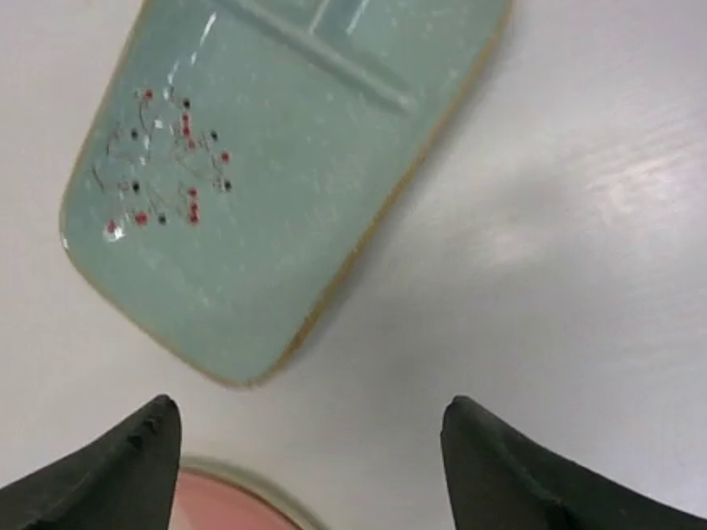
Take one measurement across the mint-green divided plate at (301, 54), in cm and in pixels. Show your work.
Real size: about 13.4 cm
Edge pixels: (139, 15), (404, 181)
Size in pixels = sqrt((404 - 139)^2 + (181 - 15)^2) = 313 px
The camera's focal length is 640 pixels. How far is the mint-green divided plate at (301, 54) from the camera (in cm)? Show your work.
Depth = focal length * real size / size in pixels = 640 * 13.4 / 313 = 27.4 cm
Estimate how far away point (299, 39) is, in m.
0.271
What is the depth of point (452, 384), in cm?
28.9
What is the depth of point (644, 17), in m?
0.248
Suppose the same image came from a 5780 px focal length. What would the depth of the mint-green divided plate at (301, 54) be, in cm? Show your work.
Depth = focal length * real size / size in pixels = 5780 * 13.4 / 313 = 247.5 cm
